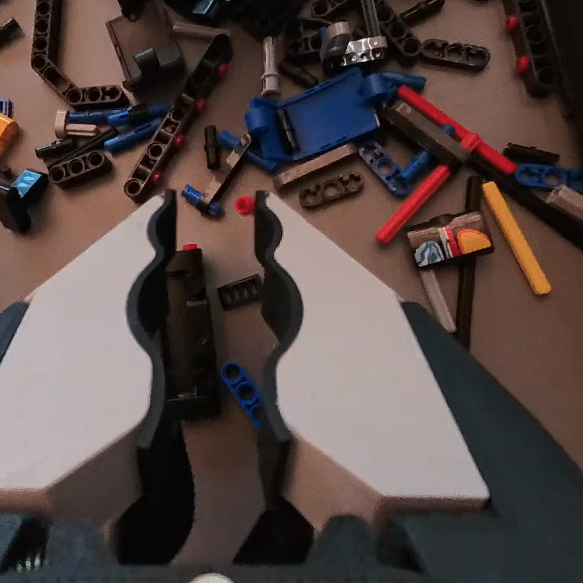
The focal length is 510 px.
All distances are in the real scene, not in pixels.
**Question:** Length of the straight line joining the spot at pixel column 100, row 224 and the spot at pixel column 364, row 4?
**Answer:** It comes to 12.5 cm.

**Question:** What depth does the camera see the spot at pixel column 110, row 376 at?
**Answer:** That's 7.7 cm.

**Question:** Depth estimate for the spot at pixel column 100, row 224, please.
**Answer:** Looks like 18.5 cm.

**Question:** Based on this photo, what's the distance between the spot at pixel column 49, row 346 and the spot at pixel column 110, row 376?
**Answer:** Just about 1.3 cm.

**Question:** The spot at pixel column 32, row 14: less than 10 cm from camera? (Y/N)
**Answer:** N

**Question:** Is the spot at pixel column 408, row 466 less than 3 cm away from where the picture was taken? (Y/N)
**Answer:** N

